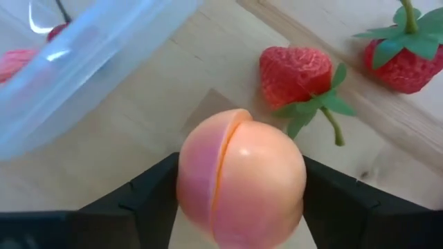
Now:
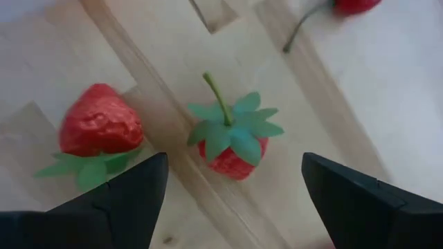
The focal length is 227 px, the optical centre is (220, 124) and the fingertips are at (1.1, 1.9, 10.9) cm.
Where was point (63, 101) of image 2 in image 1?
[235, 79]
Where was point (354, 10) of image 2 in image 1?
out of view
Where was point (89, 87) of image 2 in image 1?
[262, 55]
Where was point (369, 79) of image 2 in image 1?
out of view
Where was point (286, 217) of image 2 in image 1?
out of view
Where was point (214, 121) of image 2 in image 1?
[397, 34]
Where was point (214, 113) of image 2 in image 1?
[392, 31]
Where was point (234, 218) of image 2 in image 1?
[416, 136]
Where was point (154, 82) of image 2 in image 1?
[304, 36]
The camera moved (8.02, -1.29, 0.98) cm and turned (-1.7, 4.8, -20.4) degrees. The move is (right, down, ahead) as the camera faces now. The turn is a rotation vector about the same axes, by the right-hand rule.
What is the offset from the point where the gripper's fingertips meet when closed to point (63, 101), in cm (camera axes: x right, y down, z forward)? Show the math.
Same point in image 1: (235, 79)
Lens distortion: small
Without the rotation = (235, 79) rotated by (1.7, -4.8, 20.4) degrees = (232, 77)
Shift in x = 232 - 63 = 169 px
Pixels from centre = 232 - 220 = 12 px
Depth = (focal length * move right - pixels from centre * move ahead) / shift = (227 * 8.02 - 12 * 0.98) / 169 = (1820.54 - 11.76) / 169 = 1808.78 / 169 = 10.7 cm
Right of the camera = (x - centre x) * depth / focal length = (63 - 220) * 10.7 / 227 = -7.4 cm
Down from the camera = (y - centre y) * depth / focal length = (101 - 124) * 10.7 / 227 = -1.1 cm
From the fingertips = (right, down, depth) - fingertips = (-7.4, -1.1, 10.7) - (1.1, 1.9, 10.9) = (-8.5, -3.0, -0.2) cm
Would closing now pinch that exact spot? no
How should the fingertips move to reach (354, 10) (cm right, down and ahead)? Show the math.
Same point in image 1: out of view, so can't triangulate
Estimated depth: about 10.8 cm
Right of the camera: about 6.5 cm
Down from the camera: about -5.6 cm
From the fingertips = (right, down, depth) - fingertips = (6.5, -5.6, 10.8) - (1.1, 1.9, 10.9) = (5.4, -7.5, -0.1) cm
Would closing now pinch that exact spot? no
